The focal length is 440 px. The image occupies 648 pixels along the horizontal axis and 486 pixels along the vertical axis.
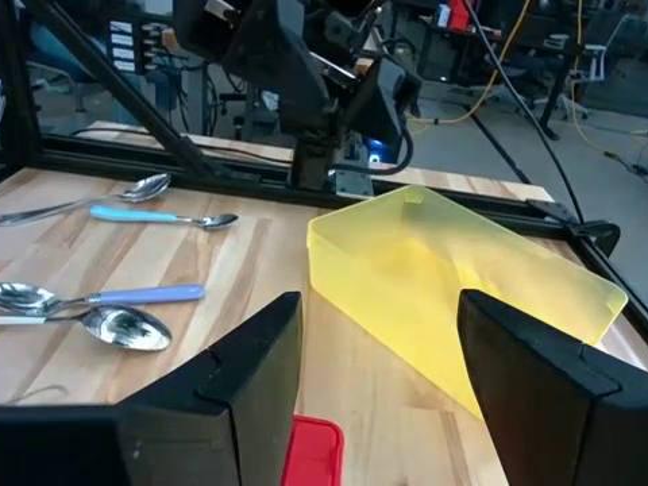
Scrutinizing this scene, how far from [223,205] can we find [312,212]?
0.365 ft

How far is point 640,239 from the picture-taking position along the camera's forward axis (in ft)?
8.477

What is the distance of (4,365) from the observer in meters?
0.325

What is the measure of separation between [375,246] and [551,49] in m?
4.202

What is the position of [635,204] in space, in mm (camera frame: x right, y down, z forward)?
(2254, -278, 3047)

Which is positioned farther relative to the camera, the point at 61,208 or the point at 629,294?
the point at 61,208

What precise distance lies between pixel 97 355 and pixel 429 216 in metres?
0.366

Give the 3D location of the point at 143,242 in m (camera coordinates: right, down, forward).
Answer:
(-0.187, -0.001, 0.470)

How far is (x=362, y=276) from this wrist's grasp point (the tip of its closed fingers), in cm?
26.5

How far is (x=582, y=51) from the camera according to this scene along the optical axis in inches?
149.97

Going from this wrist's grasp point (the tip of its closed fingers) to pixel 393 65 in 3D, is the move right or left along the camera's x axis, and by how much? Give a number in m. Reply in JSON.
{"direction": "right", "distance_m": 0.035}

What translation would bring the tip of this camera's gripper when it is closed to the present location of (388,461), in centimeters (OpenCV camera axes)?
(2.7, 13.0, 18.8)

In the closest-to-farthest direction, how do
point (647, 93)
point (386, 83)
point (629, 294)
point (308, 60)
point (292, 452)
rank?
point (292, 452) → point (308, 60) → point (386, 83) → point (629, 294) → point (647, 93)

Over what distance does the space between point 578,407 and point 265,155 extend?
26.18 inches

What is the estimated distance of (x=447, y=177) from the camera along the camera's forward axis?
737 mm

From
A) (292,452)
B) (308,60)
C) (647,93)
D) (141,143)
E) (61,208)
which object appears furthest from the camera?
(647,93)

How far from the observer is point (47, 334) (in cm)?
35.3

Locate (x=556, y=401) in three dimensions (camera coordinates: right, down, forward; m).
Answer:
(0.035, 0.024, 0.064)

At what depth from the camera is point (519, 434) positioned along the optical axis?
76 millimetres

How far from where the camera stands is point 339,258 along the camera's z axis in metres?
0.389

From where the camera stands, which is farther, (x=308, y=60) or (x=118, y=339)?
(x=118, y=339)

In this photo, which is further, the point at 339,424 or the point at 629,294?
the point at 629,294

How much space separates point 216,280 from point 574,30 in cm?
446.0

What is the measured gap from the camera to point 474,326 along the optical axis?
0.094m

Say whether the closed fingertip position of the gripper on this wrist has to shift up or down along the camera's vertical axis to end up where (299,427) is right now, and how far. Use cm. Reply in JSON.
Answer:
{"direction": "down", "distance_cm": 7.4}

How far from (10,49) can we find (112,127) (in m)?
0.211

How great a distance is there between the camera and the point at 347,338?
15.34 inches
